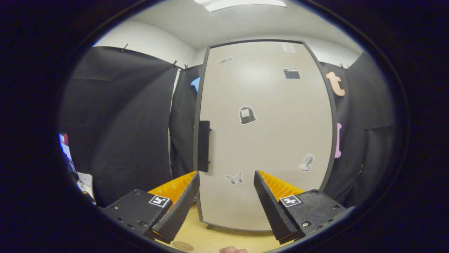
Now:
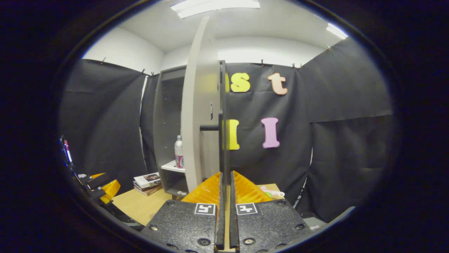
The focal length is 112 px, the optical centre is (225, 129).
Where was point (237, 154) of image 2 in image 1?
hidden
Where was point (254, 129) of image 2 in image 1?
hidden
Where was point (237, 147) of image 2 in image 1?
hidden
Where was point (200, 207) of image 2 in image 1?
on the gripper
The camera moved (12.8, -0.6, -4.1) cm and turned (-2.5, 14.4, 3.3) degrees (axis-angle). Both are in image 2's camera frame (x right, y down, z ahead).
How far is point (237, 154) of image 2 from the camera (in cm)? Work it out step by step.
Same point in image 1: hidden, so can't triangulate
Depth by eye ≈ 98.2 cm
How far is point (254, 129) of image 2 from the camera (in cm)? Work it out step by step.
Same point in image 1: hidden, so can't triangulate
Depth by eye ≈ 95.8 cm
